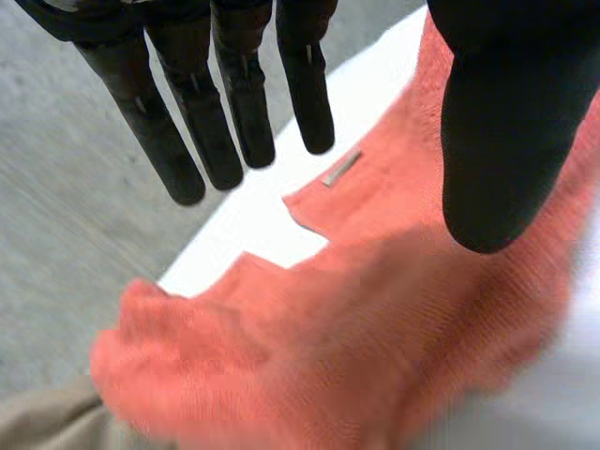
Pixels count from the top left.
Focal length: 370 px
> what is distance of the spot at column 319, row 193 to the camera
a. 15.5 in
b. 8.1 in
a
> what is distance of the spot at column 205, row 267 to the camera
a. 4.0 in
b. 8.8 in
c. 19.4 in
c
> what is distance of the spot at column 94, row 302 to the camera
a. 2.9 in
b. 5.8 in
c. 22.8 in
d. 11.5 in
c
